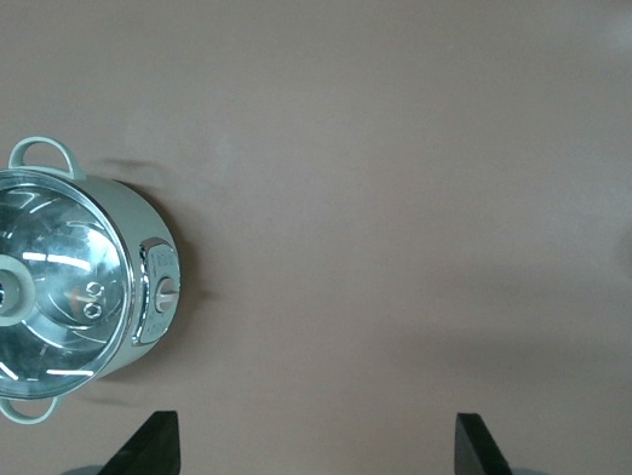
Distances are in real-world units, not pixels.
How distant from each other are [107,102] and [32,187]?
174 mm

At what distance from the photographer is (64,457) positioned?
2.133ft

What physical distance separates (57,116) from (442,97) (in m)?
0.495

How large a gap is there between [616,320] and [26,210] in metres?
0.712

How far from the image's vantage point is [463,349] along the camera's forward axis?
58.2 cm

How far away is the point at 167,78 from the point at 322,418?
48.2cm

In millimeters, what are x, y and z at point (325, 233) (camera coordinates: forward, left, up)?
(599, -12, 5)

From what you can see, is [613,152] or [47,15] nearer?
[613,152]

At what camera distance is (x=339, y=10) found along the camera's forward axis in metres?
0.590

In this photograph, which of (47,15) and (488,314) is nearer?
(488,314)

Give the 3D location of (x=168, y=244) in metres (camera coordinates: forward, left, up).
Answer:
(0.568, 0.173, -0.008)

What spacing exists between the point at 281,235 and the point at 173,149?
177 millimetres

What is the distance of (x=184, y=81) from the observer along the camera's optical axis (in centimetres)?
61.6

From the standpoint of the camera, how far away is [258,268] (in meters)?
0.611

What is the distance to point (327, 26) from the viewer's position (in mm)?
593

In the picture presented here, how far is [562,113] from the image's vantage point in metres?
0.561

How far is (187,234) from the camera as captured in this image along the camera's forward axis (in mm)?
621

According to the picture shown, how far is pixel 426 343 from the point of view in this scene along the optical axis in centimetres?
58.7

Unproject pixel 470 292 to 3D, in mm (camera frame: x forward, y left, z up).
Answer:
(579, -195, -70)

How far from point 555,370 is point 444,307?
0.532 feet
